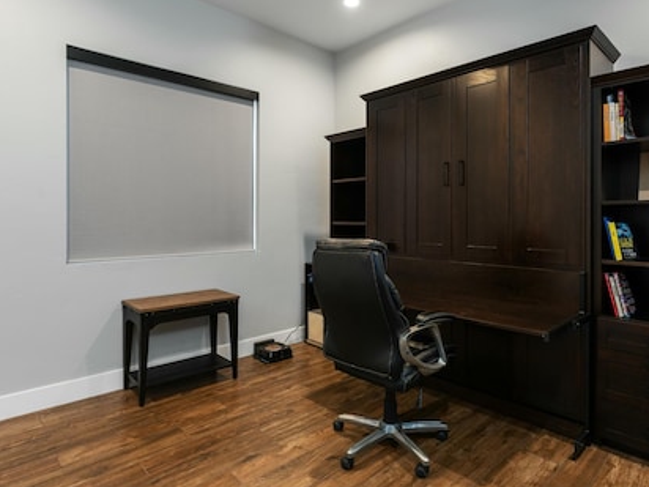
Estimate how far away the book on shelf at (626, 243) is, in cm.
242.6
